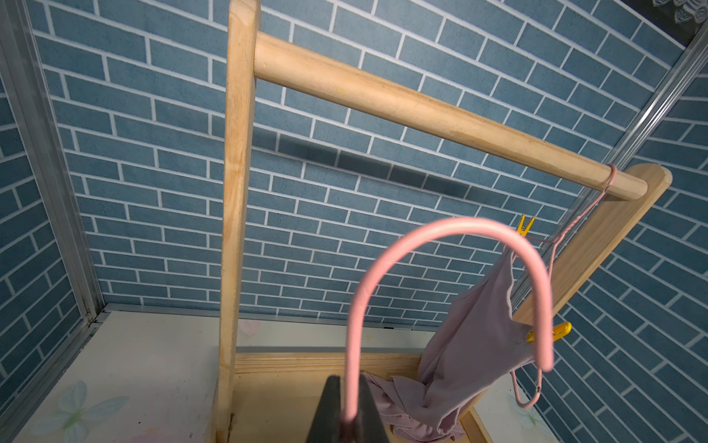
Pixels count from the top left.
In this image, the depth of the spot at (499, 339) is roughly 358 mm.
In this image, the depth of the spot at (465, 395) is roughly 369 mm.
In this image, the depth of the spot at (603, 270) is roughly 639 mm.
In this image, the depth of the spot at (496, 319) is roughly 392 mm.
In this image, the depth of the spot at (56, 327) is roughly 502 mm.
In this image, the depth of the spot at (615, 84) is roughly 535 mm.
